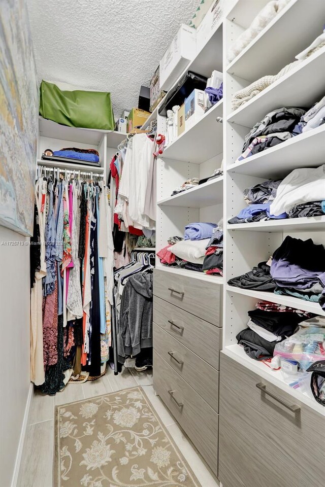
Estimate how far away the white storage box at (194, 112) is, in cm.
138.9
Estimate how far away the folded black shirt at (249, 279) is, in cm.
101.7
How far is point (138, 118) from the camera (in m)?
2.244
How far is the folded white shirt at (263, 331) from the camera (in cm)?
103.8
